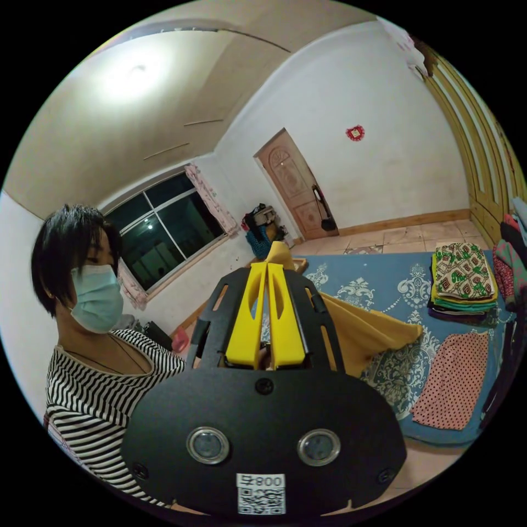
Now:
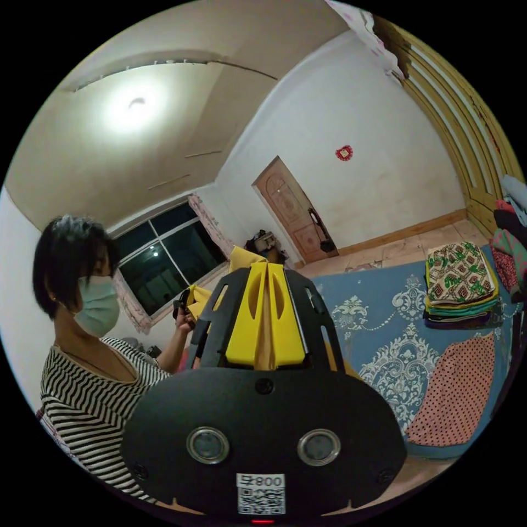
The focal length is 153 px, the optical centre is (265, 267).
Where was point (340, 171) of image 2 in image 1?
[349, 150]
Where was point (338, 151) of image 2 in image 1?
[349, 131]
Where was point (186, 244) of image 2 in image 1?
[182, 215]
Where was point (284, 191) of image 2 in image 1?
[287, 165]
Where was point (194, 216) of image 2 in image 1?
[191, 186]
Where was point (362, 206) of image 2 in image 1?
[367, 188]
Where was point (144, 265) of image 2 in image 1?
[138, 239]
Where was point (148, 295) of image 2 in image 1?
[143, 269]
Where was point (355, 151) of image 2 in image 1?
[367, 133]
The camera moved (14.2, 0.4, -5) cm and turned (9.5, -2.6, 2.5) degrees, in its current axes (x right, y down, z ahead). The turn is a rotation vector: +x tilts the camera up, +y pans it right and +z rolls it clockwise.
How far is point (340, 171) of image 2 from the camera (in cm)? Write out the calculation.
In image 1: (349, 150)
Lens distortion: too large to triangulate
Depth by eye ≈ 264.6 cm
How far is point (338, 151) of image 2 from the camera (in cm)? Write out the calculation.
In image 1: (349, 131)
Lens distortion: too large to triangulate
Depth by eye ≈ 241.9 cm
